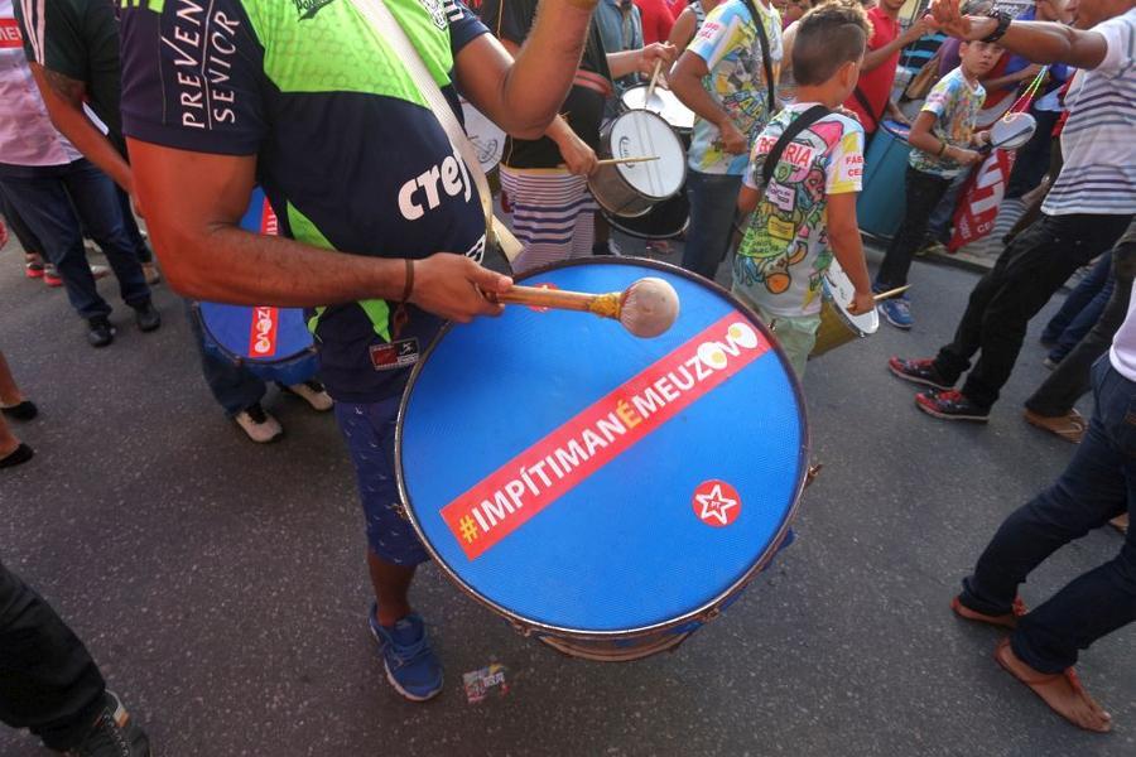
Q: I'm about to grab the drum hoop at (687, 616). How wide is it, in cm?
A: 44.2
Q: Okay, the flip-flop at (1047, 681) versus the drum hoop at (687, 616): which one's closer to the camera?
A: drum hoop
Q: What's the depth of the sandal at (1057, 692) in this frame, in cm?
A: 124.9
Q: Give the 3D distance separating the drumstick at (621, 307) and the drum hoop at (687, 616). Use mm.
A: 348
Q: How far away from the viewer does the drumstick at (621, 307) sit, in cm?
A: 80.7
